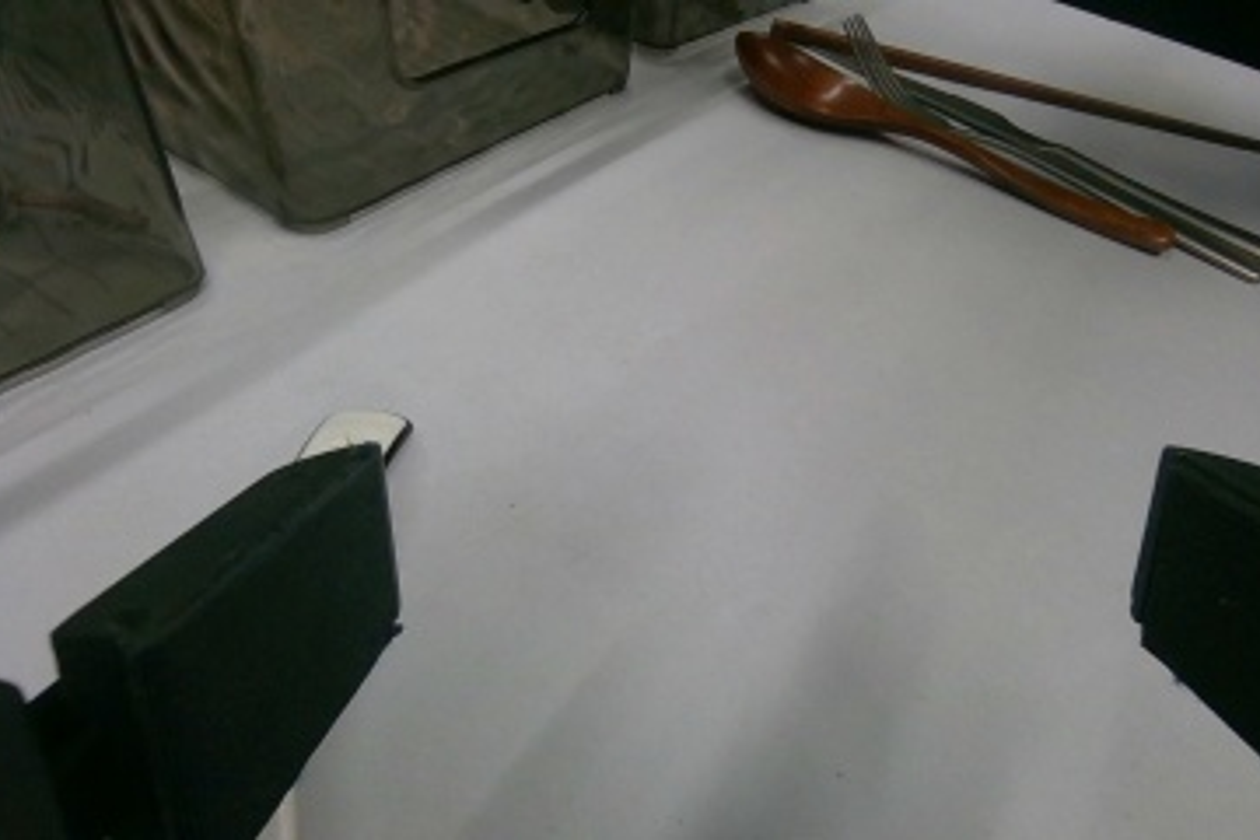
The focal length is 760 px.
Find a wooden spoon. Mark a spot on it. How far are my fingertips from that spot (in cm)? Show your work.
Where the fingertips would meet: at (761, 471), depth ~ 11.4 cm
Wooden spoon: at (803, 85), depth ~ 29.2 cm
Ahead = object depth - fingertip depth = 29.2 - 11.4 = 17.8 cm
Right of the fingertips ~ 3.1 cm
Down from the fingertips ~ -13.7 cm
Total distance = sqrt(ahead**2 + right**2 + down**2) = sqrt(17.8**2 + 3.1**2 + (-13.7)**2) = 22.7 cm
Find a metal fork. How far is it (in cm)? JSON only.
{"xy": [1212, 239], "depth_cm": 28.6}
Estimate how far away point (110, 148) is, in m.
0.151
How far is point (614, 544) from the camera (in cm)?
15.9
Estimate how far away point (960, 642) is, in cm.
15.8
